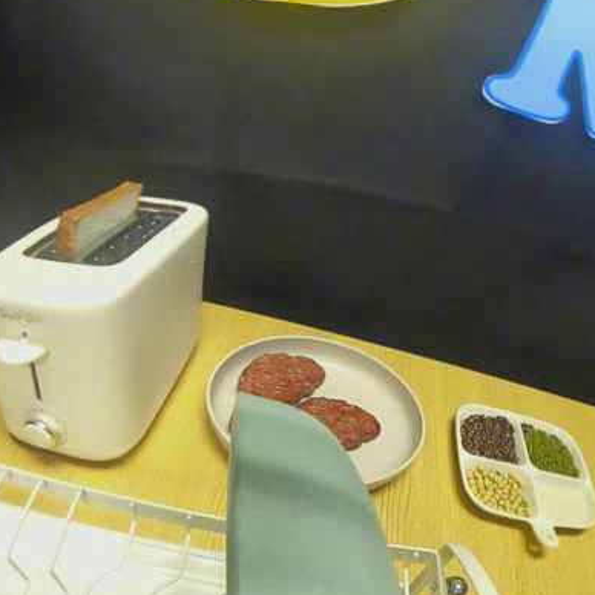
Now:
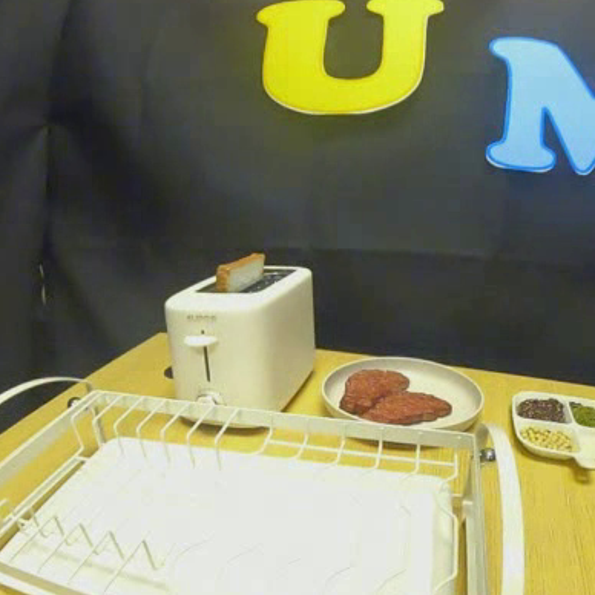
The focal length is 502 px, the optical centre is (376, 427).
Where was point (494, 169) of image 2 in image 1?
[488, 106]
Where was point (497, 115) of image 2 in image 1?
[514, 45]
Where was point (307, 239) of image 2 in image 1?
[212, 156]
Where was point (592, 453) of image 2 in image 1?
[549, 516]
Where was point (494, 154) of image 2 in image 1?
[494, 88]
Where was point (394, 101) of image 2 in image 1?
[380, 0]
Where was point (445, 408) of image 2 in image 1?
[371, 428]
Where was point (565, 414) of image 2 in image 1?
[516, 445]
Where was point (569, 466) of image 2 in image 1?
[521, 533]
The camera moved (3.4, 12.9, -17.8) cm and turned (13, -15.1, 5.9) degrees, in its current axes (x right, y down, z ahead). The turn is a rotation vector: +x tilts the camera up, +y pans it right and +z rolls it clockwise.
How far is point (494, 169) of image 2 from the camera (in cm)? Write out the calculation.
Same point in image 1: (488, 106)
Lens distortion: too large to triangulate
Depth by eye ≈ 69.2 cm
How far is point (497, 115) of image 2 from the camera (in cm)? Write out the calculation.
Same point in image 1: (514, 45)
Lens distortion: too large to triangulate
Depth by eye ≈ 64.3 cm
